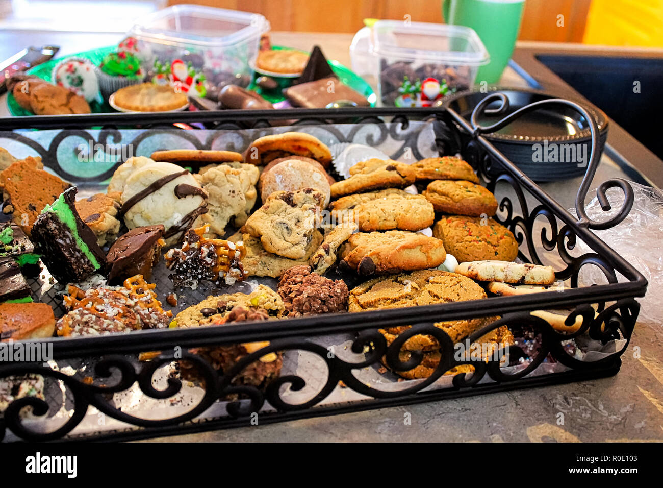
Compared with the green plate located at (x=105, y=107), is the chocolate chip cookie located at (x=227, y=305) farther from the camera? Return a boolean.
false
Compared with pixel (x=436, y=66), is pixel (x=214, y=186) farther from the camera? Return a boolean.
false
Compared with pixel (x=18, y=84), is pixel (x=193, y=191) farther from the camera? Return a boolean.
false
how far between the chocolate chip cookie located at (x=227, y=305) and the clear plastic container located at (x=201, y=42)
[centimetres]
My estimate is 31.6 cm.
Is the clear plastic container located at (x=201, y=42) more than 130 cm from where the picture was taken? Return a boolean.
false
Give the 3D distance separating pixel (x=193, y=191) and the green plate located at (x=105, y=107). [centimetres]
Somewhere around 22.6 cm.
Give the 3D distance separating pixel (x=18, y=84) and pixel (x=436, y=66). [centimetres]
Close to 34.6 cm.
